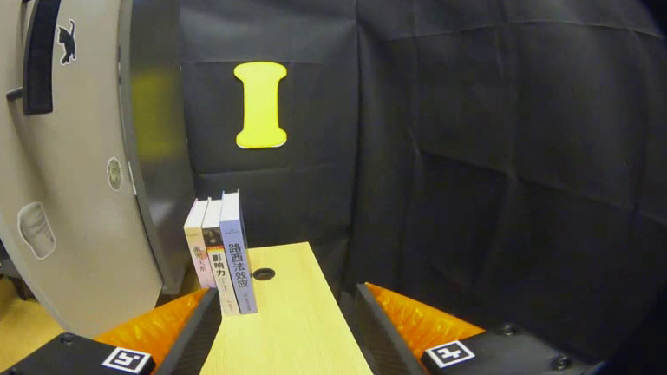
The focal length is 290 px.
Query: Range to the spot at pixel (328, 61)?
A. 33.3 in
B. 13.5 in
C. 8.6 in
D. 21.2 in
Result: A.
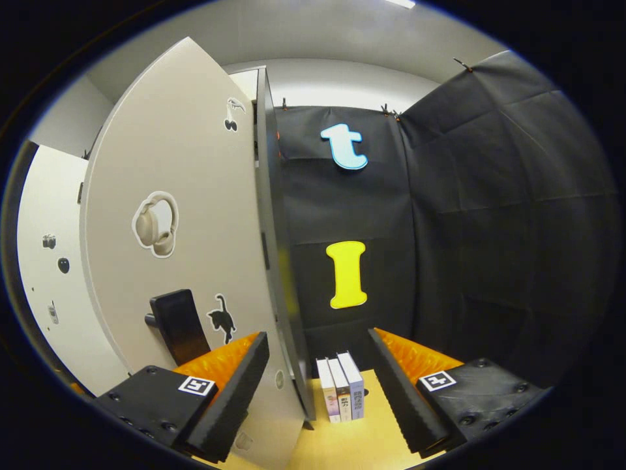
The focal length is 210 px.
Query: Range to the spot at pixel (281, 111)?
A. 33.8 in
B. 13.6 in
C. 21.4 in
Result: A.
